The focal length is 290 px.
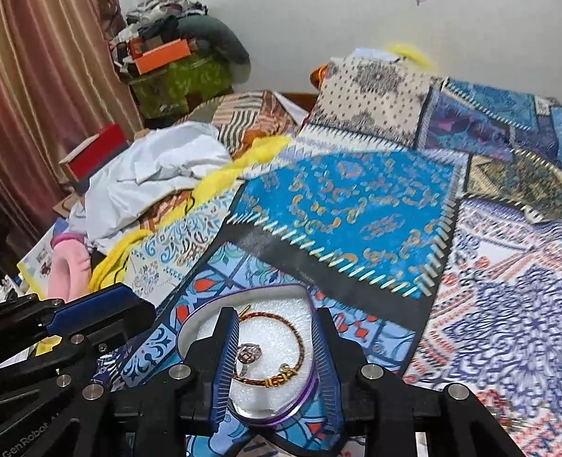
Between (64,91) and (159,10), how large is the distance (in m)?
0.705

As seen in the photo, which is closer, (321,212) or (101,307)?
(101,307)

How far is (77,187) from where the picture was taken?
95.4 centimetres

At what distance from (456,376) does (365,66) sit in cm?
59.2

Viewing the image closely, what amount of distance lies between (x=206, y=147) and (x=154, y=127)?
1.037 metres

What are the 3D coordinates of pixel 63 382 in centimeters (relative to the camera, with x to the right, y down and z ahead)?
(-7.9, 5.5, 7.2)

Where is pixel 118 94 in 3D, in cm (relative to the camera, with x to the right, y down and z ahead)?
(-96.0, -82.4, 141.1)

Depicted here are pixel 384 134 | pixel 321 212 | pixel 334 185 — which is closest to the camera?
pixel 321 212

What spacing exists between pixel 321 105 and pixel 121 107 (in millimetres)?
1458

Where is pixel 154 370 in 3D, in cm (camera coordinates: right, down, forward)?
(-10.3, 11.5, 20.1)

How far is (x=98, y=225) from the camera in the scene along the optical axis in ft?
2.005

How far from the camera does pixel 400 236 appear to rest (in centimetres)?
25.5

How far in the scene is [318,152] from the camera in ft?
1.724

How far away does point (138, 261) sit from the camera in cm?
33.8

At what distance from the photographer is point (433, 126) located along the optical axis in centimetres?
49.6

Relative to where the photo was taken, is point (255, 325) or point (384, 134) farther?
point (384, 134)

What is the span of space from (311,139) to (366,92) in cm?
15.3

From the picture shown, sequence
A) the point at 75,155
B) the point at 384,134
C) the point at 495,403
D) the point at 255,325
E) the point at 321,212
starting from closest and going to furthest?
the point at 495,403 → the point at 255,325 → the point at 321,212 → the point at 384,134 → the point at 75,155

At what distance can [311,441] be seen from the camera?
0.468 ft

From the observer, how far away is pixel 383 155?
369 mm

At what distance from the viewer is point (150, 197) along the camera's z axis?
0.626 metres

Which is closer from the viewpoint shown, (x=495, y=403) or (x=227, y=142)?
(x=495, y=403)

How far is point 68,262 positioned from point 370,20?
148.8cm
